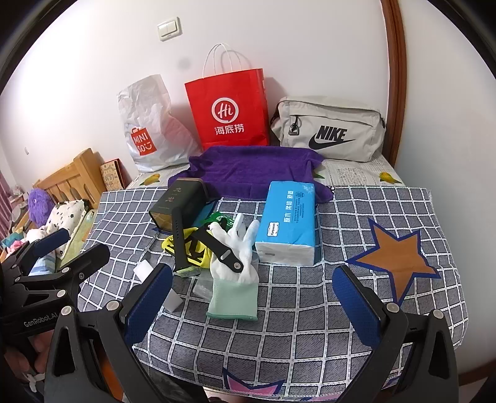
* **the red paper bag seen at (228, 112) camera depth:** 53 centimetres
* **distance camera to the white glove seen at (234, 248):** 29 centimetres
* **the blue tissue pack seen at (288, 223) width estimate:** 8 centimetres
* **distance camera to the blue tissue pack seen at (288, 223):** 29 centimetres
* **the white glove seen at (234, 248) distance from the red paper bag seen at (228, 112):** 43 centimetres
